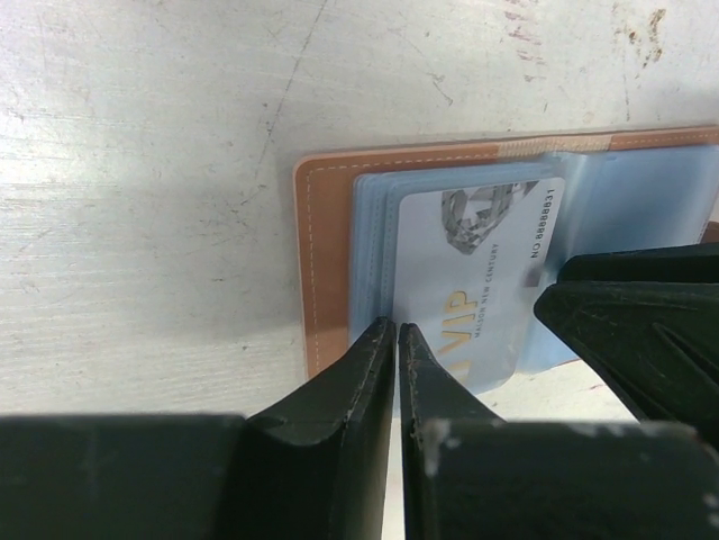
> What left-right shift would put the TCP in line with the tan-brown cover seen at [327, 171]? Report lengths in inches.
Left by 0.7 inches.
> What left-right shift would put the TCP in line with the white VIP card?
(A) right by 0.9 inches
(B) left by 0.9 inches
A
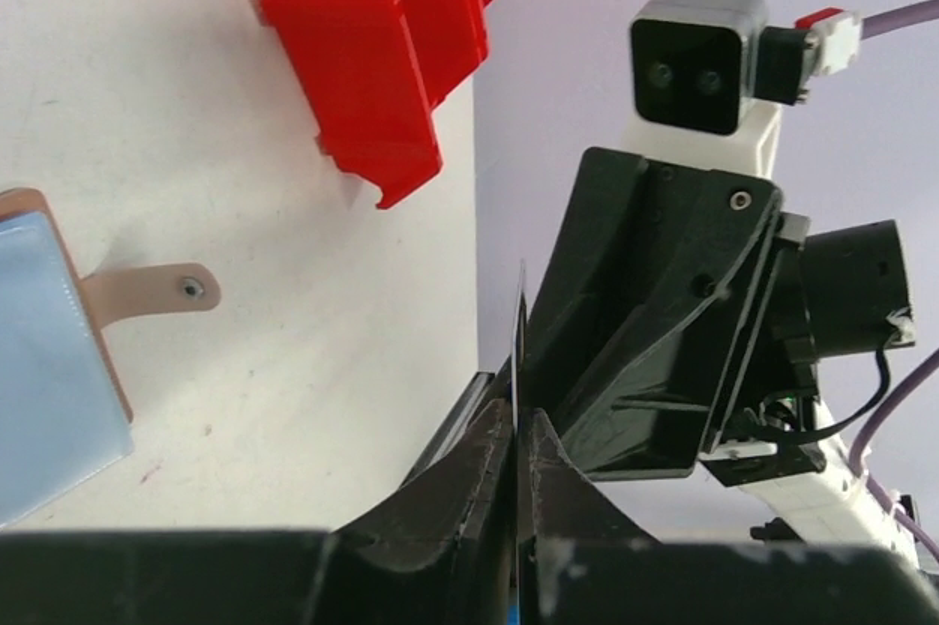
> What left-right shift would put the TCP in line with the card holder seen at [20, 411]?
(A) right by 7.1 inches
(B) left by 7.1 inches
B
